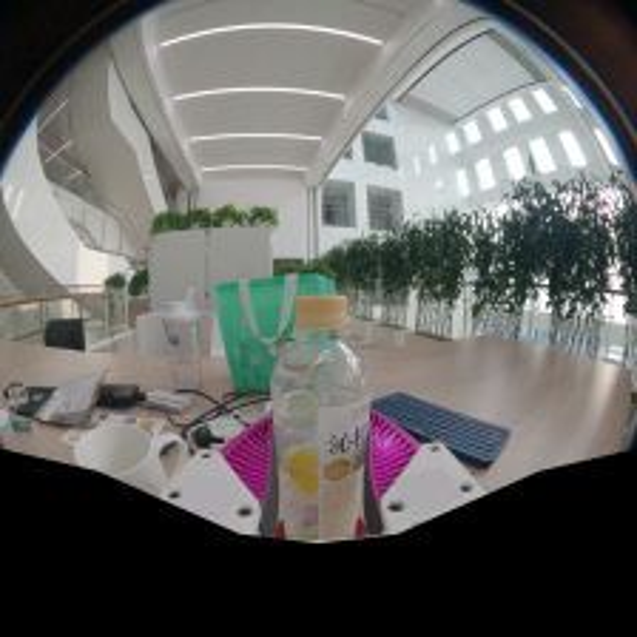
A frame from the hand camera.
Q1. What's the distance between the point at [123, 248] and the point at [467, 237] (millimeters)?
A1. 6928

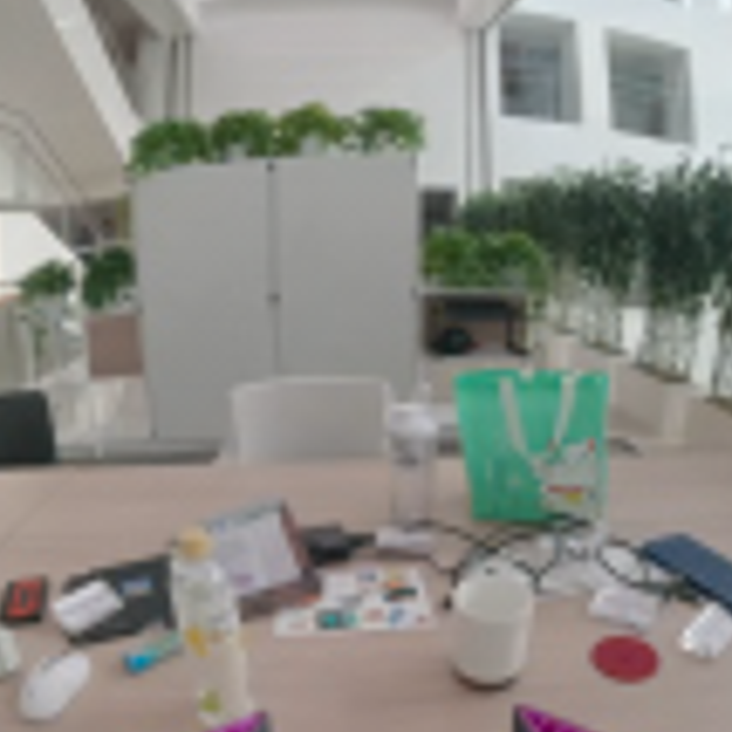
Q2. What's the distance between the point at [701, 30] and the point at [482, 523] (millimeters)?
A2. 8692

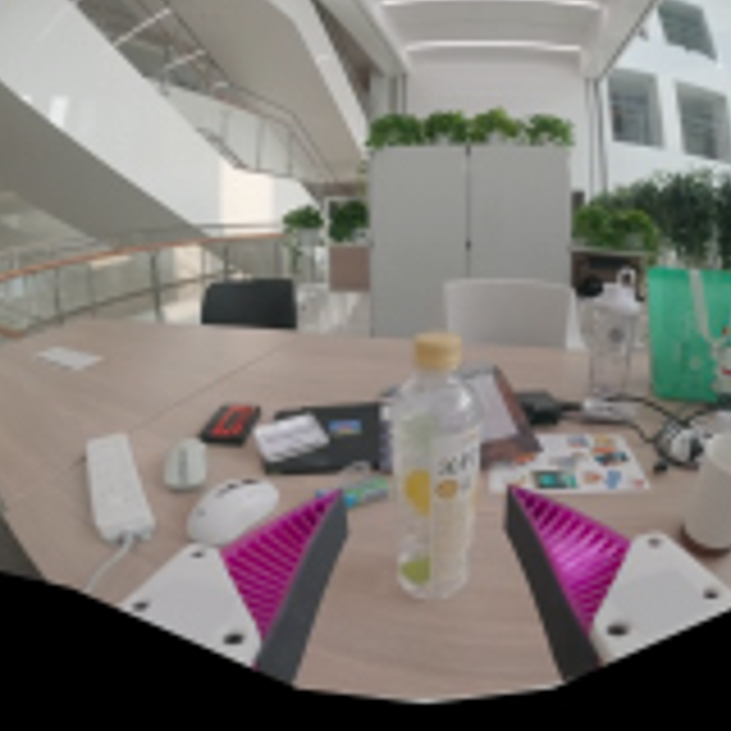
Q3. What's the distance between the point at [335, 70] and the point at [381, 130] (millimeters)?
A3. 4441

